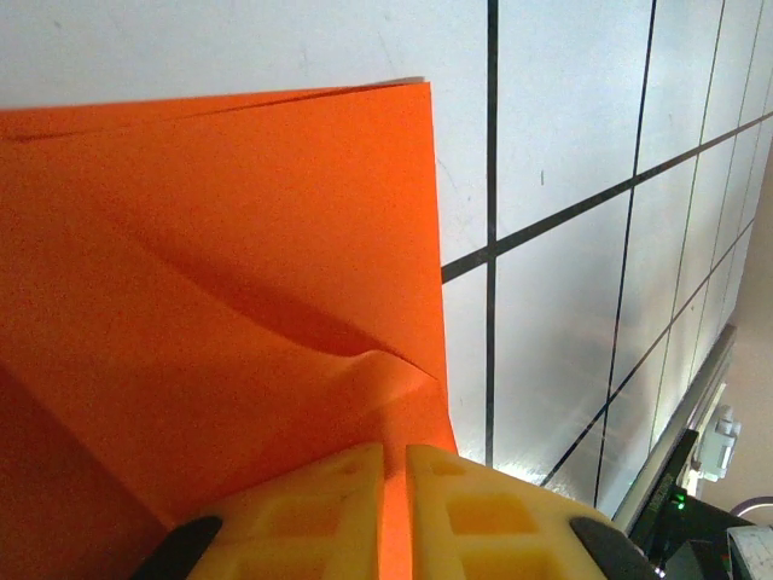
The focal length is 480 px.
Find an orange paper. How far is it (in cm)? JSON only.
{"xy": [221, 305], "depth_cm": 6.5}
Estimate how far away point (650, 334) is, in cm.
25.2
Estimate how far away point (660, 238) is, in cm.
22.6
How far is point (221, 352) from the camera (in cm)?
6.6
